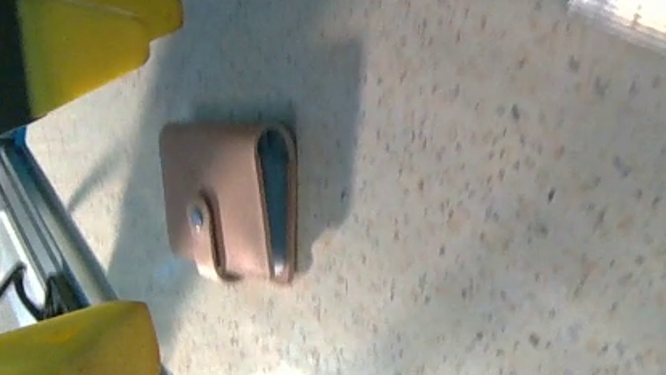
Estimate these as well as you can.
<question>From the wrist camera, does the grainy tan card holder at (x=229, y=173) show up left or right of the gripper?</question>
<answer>For the grainy tan card holder, it's left.</answer>
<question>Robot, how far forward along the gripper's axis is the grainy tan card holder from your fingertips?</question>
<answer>184 millimetres more.</answer>
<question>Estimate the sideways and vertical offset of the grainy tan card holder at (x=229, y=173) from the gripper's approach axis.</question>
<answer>Go 90 millimetres to the left and 92 millimetres down.</answer>
